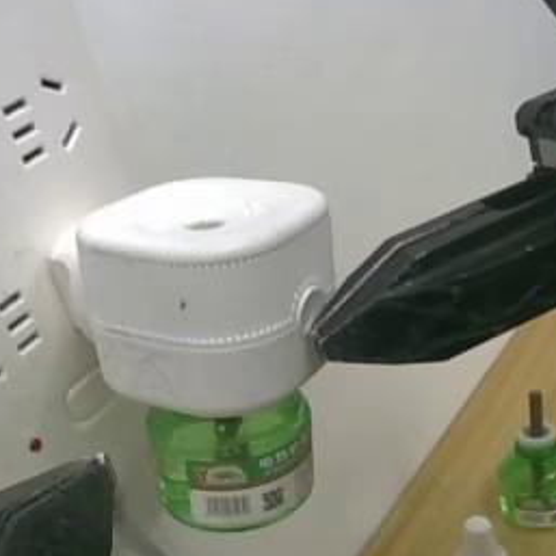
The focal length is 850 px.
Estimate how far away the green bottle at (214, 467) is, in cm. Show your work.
Actual span ≈ 3.9 cm
Endpoints: (160, 474), (312, 456)
Span in the image = √((312 − 160)² + (474 − 456)²) = 153 px
Depth = focal length × actual span / span in the image = 850 × 3.9 / 153 = 21.7 cm
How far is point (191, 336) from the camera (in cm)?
19.5
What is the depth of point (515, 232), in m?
0.193
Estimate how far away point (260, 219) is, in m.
0.200
